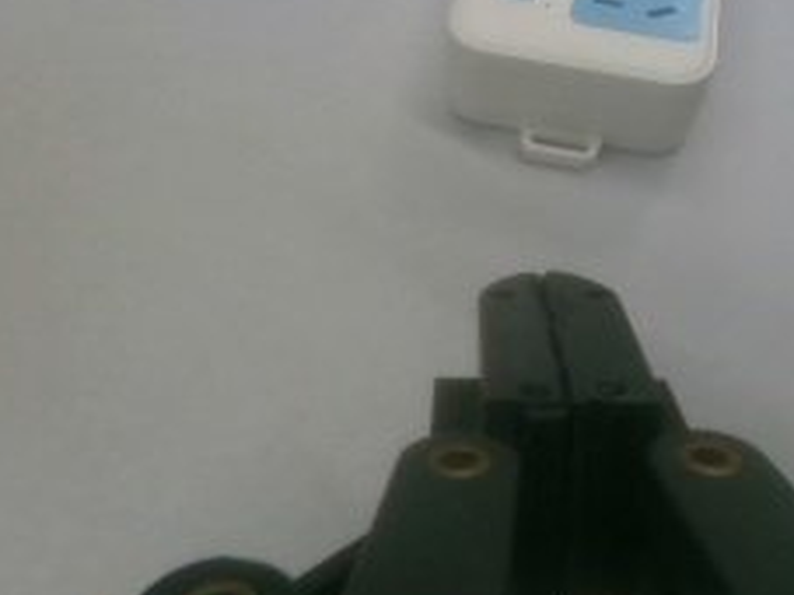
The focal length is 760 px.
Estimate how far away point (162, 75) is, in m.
0.22
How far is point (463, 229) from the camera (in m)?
0.20
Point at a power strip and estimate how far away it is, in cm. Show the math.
Pixel: (582, 57)
Edges: (453, 6), (715, 19)
Size in pixels = √((715 − 453)² + (19 − 6)²) = 262 px
Physical size ≈ 7.0 cm
Depth = focal length × physical size ÷ size in pixels = 760 × 7.0 ÷ 262 = 20.3 cm
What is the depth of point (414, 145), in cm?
21.3
